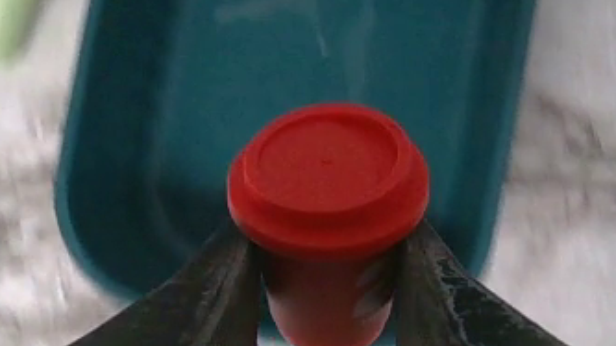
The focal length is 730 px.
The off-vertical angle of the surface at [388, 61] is 89 degrees.
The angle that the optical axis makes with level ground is 81 degrees.
